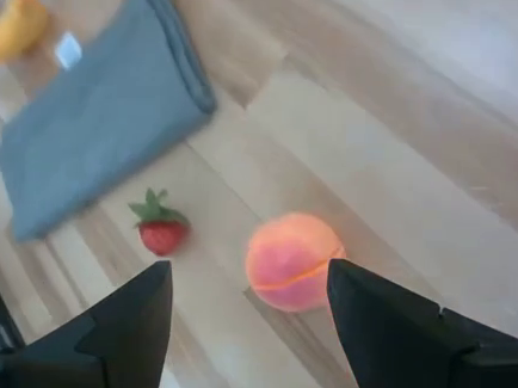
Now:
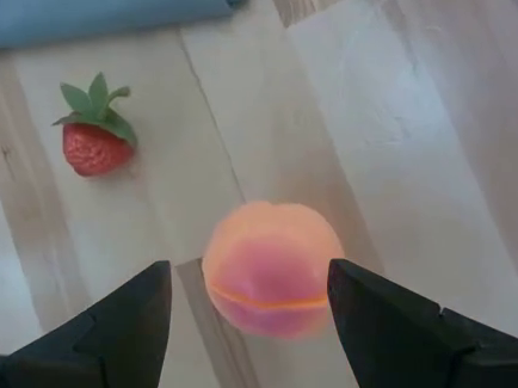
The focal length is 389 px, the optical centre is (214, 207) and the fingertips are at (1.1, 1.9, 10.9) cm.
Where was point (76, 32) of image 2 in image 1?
[127, 170]
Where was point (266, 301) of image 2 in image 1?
[284, 279]
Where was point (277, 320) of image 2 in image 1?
[295, 290]
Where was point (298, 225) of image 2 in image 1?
[297, 226]
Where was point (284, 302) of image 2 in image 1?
[296, 276]
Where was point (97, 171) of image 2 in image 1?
[168, 248]
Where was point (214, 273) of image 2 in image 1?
[252, 277]
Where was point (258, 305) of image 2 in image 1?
[280, 284]
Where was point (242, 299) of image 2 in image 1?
[272, 285]
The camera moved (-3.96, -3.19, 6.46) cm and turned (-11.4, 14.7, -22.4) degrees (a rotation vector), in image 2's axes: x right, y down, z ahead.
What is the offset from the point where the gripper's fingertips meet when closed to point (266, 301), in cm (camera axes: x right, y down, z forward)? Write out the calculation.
Same point in image 1: (284, 279)
Lens distortion: small
Without the rotation = (284, 279) rotated by (11.4, -14.7, 22.4) degrees = (168, 204)
Parallax in x = 168 − 266 = -98 px
Pixels from centre = 168 − 214 = -46 px
Depth = (focal length × move right − pixels from centre × move ahead) ÷ parallax = (389 × (-3.96) − (-46) × 6.46) ÷ (-98) = (-1540.44 − (-297.16)) ÷ (-98) = -1243.28 ÷ (-98) = 12.7 cm
Right of the camera = (x − centre x) × depth ÷ focal length = (266 − 214) × 12.7 ÷ 389 = 1.7 cm
Down from the camera = (y − centre y) × depth ÷ focal length = (301 − 207) × 12.7 ÷ 389 = 3.1 cm
From the fingertips = (right, down, depth) − fingertips = (1.7, 3.1, 12.7) − (1.1, 1.9, 10.9) = (0.6, 1.2, 1.8) cm
Between the fingers? maybe
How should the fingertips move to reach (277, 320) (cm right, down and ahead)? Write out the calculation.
Same point in image 1: (295, 290)
Lens distortion: small
Without the rotation = (295, 290) rotated by (11.4, -14.7, 22.4) degrees = (174, 217)
Parallax in x = 174 − 277 = -103 px
Pixels from centre = 174 − 214 = -40 px
Depth = (focal length × move right − pixels from centre × move ahead) ÷ parallax = (389 × (-3.96) − (-40) × 6.46) ÷ (-103) = (-1540.44 − (-258.4)) ÷ (-103) = -1282.04 ÷ (-103) = 12.4 cm
Right of the camera = (x − centre x) × depth ÷ focal length = (277 − 214) × 12.4 ÷ 389 = 2.0 cm
Down from the camera = (y − centre y) × depth ÷ focal length = (320 − 207) × 12.4 ÷ 389 = 3.6 cm
From the fingertips = (right, down, depth) − fingertips = (2.0, 3.6, 12.4) − (1.1, 1.9, 10.9) = (0.9, 1.7, 1.5) cm
Between the fingers? no
